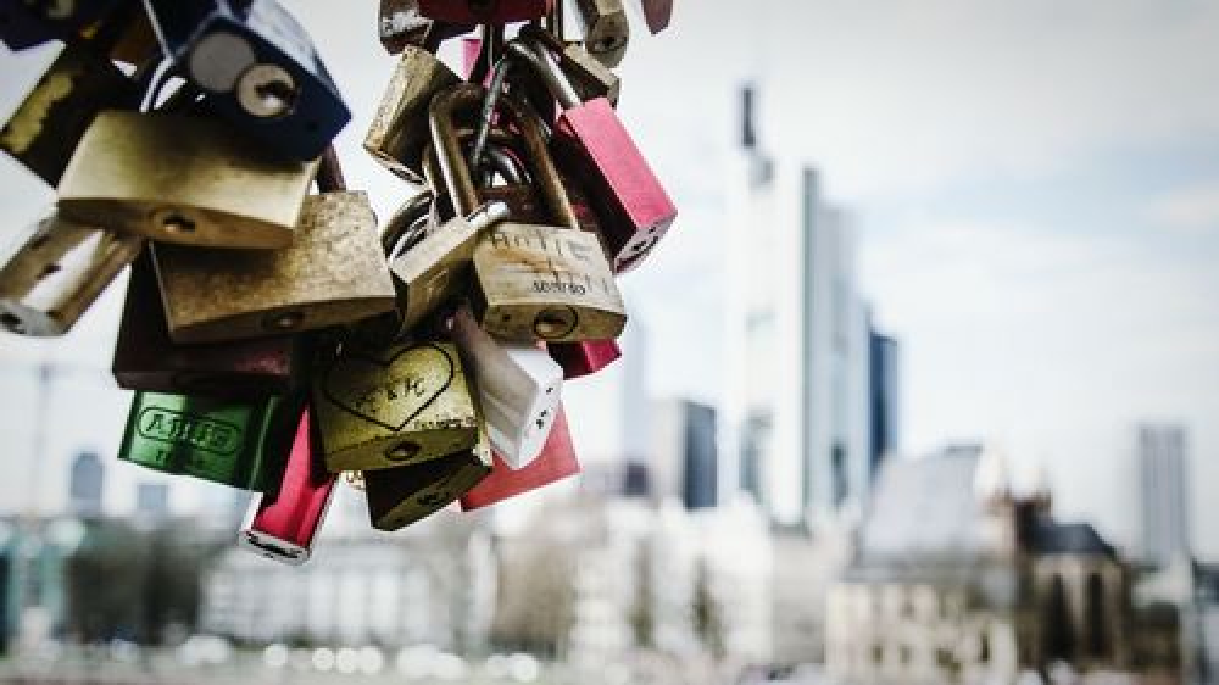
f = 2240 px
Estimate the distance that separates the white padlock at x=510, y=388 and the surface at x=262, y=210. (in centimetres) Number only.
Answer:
9.4
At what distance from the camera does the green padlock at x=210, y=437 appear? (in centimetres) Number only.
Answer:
53.1
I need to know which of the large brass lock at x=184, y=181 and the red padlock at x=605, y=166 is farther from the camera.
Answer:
red padlock
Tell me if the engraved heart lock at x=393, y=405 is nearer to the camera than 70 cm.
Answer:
yes
